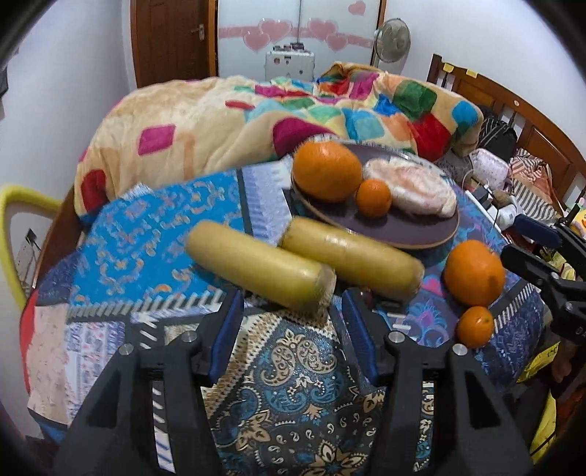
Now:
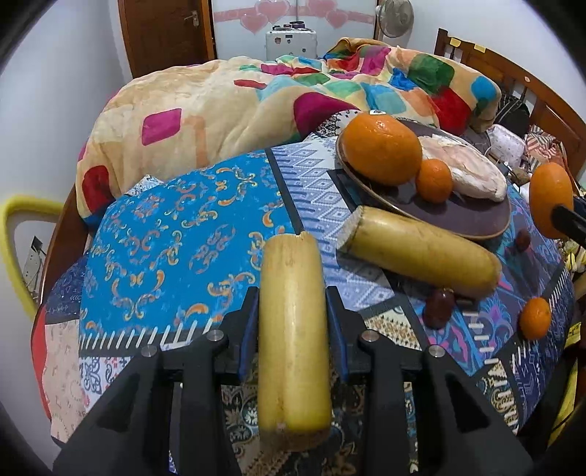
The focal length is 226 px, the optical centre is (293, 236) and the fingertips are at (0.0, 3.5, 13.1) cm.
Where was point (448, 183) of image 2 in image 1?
[385, 200]
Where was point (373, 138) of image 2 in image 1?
[311, 163]
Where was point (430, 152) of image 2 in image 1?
[379, 173]
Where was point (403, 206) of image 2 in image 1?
[339, 218]
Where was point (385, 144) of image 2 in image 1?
[320, 167]
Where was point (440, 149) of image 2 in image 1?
[391, 171]
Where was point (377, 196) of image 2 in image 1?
[313, 209]
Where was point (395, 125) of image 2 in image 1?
[336, 150]
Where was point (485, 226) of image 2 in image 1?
[422, 238]
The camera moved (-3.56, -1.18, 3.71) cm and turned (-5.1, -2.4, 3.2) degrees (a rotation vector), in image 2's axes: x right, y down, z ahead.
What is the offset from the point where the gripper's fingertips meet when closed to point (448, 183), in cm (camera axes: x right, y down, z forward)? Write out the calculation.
In image 1: (385, 200)
Lens distortion: too large to triangulate
Estimated depth ≈ 14.6 cm
Right of the camera ≈ 12.3 cm
Down from the camera ≈ -4.2 cm
Offset = (right, down, depth) − fingertips = (12.3, -4.2, 14.6) − (0.0, 3.5, 13.1) = (12.3, -7.7, 1.5) cm
If I closed now, would that point be between the fingertips? no
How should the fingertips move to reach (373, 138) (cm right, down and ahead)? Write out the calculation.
In image 1: (311, 163)
Lens distortion: too large to triangulate
Estimated depth ≈ 14.0 cm
Right of the camera ≈ 5.5 cm
Down from the camera ≈ -6.8 cm
Offset = (right, down, depth) − fingertips = (5.5, -6.8, 14.0) − (0.0, 3.5, 13.1) = (5.5, -10.3, 0.9) cm
If I closed now, would that point be between the fingertips? no
